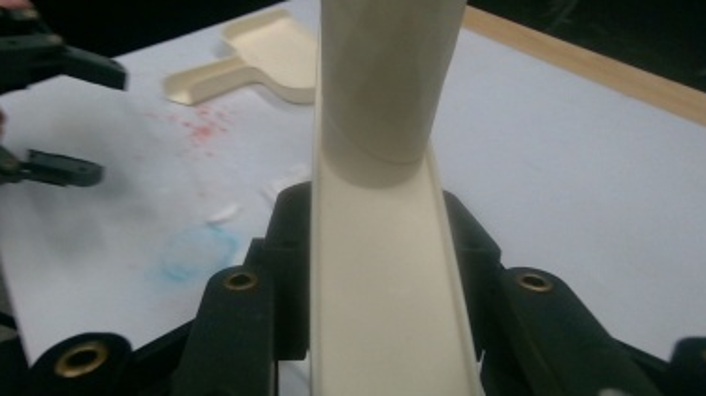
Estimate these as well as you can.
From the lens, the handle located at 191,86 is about thirty-seven centimetres away.
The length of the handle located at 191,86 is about eight centimetres.
